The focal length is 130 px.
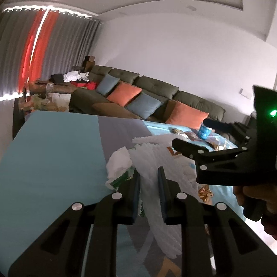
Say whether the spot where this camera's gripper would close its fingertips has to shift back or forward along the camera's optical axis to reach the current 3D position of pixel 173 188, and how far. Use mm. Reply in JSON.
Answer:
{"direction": "back", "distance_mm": 39}

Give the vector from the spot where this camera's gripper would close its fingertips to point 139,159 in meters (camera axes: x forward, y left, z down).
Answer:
(0.001, 0.009, -0.013)

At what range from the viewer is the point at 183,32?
1589mm

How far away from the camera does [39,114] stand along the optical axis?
0.949ft

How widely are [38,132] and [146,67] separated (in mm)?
2342

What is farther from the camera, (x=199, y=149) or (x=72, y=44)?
(x=72, y=44)

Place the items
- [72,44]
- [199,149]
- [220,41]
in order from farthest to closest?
[72,44] → [220,41] → [199,149]

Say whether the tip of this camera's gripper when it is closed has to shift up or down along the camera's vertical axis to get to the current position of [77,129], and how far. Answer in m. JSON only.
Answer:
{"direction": "up", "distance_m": 0.055}

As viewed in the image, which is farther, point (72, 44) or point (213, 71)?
point (72, 44)

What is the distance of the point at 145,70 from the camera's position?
7.154 ft

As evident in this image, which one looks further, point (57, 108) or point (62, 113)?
point (57, 108)

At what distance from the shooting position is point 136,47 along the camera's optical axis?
2.219 m

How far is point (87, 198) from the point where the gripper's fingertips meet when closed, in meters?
0.093

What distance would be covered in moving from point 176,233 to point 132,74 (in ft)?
7.817

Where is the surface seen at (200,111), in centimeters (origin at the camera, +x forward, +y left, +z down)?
(138.2, -71.3, -31.3)

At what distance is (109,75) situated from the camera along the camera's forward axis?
220.5cm

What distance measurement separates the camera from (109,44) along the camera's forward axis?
8.726 ft

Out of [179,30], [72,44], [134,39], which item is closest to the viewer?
[179,30]

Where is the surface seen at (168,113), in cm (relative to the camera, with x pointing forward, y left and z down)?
(162.5, -38.6, -31.6)

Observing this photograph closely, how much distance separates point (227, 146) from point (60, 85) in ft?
8.705

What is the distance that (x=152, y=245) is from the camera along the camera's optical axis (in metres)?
0.115

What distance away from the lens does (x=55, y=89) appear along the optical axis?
1.751 m

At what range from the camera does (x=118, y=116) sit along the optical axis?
148.9 centimetres

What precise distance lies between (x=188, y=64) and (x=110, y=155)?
2042 millimetres

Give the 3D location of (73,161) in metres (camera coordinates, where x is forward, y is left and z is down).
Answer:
(0.202, 0.112, 0.039)

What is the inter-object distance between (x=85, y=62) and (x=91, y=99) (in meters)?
2.173

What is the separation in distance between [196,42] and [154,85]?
105.3cm
